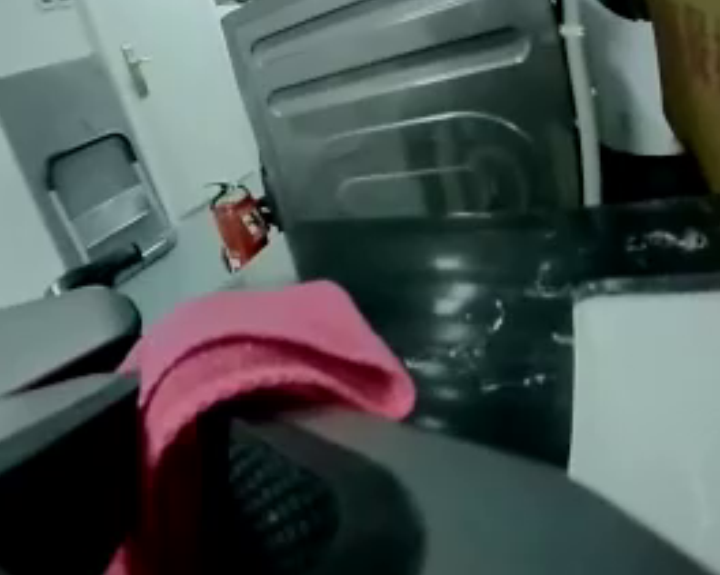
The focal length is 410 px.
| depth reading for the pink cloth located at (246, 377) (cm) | 9 |
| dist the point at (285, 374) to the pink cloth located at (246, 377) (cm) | 1 |
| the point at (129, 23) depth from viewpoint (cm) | 177 |
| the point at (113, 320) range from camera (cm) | 13 |
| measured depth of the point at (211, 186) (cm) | 251 |
